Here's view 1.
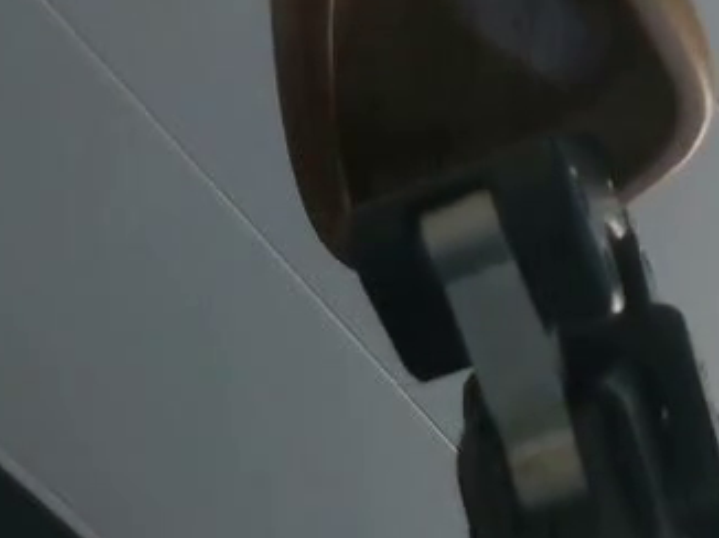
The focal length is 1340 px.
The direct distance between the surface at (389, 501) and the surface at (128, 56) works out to forty-two centimetres.
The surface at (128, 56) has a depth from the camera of ninety-three centimetres.
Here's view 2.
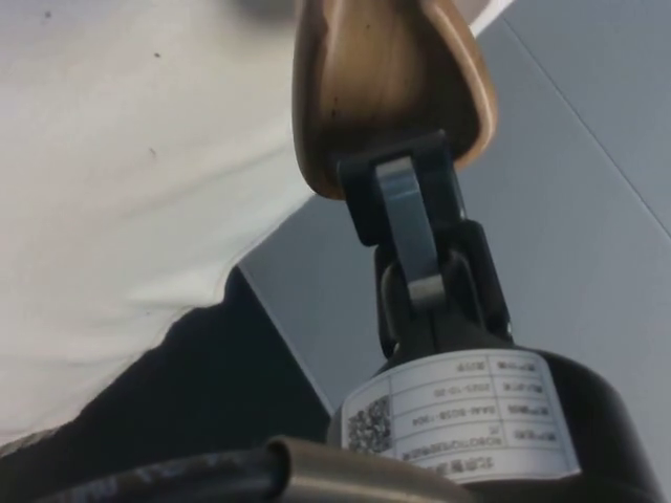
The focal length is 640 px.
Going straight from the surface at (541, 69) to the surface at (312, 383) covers eighty-one centimetres.
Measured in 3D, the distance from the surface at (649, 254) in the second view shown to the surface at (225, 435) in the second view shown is eighty-eight centimetres.
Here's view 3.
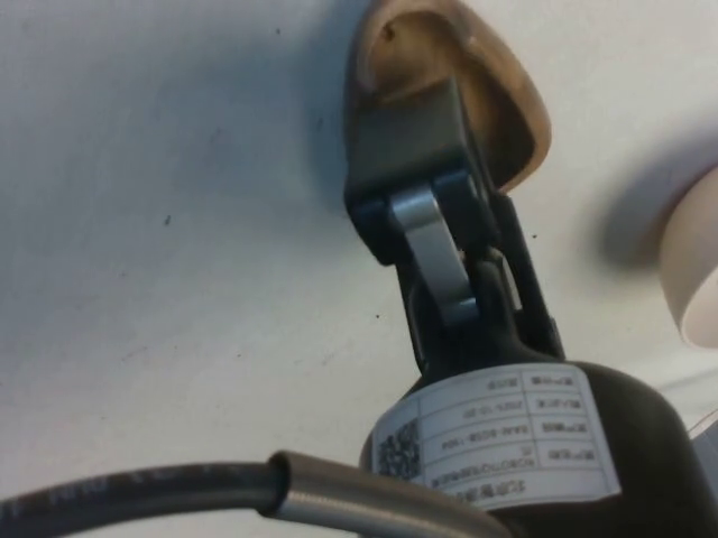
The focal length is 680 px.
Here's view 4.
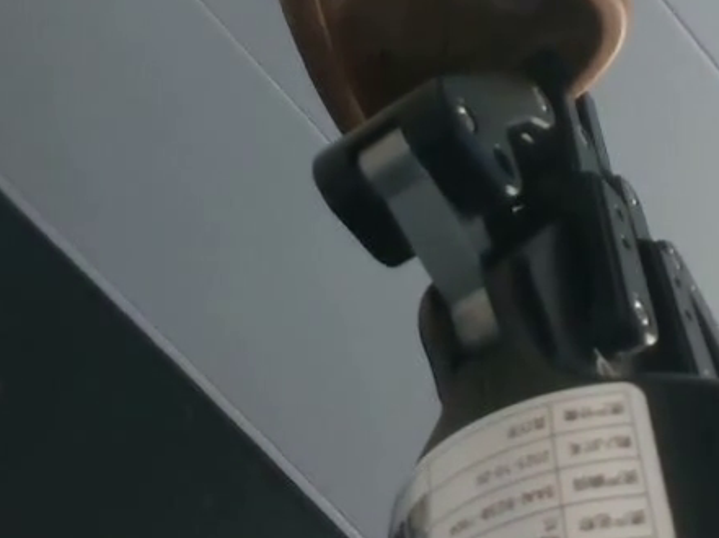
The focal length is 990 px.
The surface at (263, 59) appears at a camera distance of one hundred eight centimetres.
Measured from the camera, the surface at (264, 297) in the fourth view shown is one hundred twenty centimetres away.
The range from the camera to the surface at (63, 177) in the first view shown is ninety-nine centimetres.
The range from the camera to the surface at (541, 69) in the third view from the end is one hundred twenty-four centimetres.
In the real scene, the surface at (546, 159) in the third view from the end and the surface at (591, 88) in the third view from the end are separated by fifteen centimetres, point to point.
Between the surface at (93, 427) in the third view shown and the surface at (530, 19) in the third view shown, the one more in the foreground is the surface at (530, 19) in the third view shown.
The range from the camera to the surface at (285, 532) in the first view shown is one hundred fifteen centimetres.
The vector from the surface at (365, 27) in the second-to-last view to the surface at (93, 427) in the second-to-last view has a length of twenty-five centimetres.
